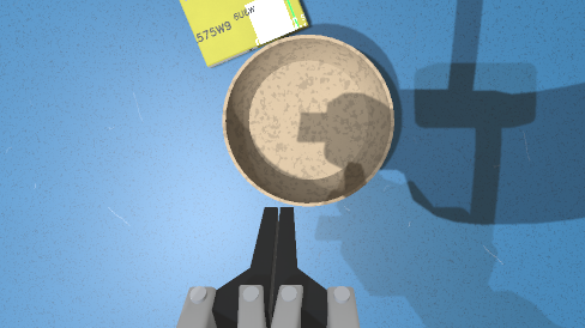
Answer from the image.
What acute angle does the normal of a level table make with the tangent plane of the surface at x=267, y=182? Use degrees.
20 degrees
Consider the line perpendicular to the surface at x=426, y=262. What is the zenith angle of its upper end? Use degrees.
0 degrees
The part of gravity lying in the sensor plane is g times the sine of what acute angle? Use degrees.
10 degrees
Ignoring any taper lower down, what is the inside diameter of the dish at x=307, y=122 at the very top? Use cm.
10.2 cm
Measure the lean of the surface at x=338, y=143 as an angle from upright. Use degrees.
90 degrees
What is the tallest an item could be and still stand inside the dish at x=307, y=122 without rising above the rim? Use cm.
2.5 cm
